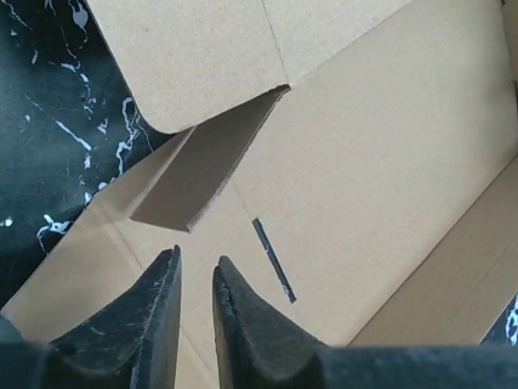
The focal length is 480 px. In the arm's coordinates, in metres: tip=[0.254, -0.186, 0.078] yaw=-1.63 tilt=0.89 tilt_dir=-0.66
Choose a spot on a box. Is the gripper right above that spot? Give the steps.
Box: pixel (419, 168)
Going straight down, the gripper lands at: (113, 228)
Offset right in the picture ≈ 0.212 m
Offset up in the picture ≈ 0.014 m
Picture right, in the arm's axes = (cos(yaw), sin(yaw)) = (cos(-1.63), sin(-1.63)) = (-0.059, -0.998)
Picture up, in the arm's axes = (-sin(yaw), cos(yaw)) = (0.998, -0.059)
Move = offset right · picture right + offset up · picture up = 0.212 · (-0.059, -0.998) + 0.014 · (0.998, -0.059) = (0.001, -0.212) m
New position = tip + move = (0.254, -0.186) + (0.001, -0.212) = (0.255, -0.398) m
Distance to move = √(0.001² + (-0.212)²) = 0.212 m
Lined up (within 0.02 m)? 0.212 ≥ 0.02, so no
